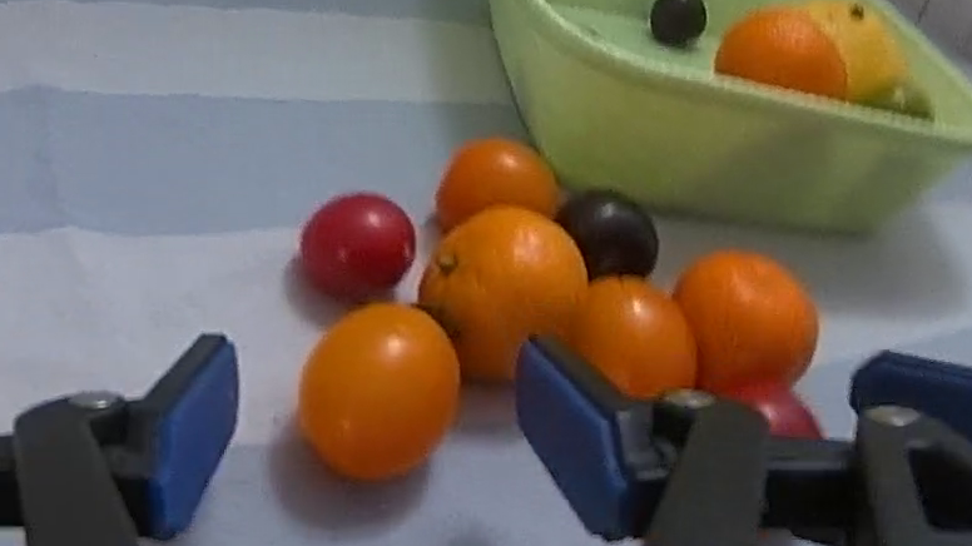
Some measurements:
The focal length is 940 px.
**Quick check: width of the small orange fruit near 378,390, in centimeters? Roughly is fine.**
3 cm

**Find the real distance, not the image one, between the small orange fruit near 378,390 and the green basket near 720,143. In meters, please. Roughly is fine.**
That's roughly 0.13 m.

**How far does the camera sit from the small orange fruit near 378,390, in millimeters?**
Close to 160 mm.

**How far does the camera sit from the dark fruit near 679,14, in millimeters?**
The camera is 361 mm from the dark fruit near 679,14.

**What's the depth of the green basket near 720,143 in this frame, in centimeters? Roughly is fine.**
Approximately 24 cm.

